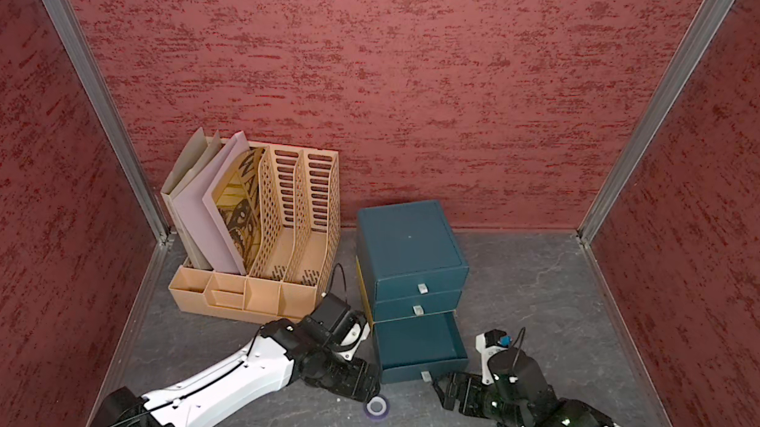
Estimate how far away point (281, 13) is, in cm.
83.2
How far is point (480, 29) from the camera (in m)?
0.854
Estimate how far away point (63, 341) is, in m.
0.857
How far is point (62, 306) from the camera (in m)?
0.857
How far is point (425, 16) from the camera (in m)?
0.837
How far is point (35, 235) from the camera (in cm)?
78.0
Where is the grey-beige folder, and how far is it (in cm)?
(198, 155), 94.7 cm
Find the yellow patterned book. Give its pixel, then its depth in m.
(239, 195), 0.991 m
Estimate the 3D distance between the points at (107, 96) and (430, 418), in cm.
96.3
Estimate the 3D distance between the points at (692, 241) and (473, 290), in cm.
45.4
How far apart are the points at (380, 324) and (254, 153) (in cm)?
47.7
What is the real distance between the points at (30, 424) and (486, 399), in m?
0.774
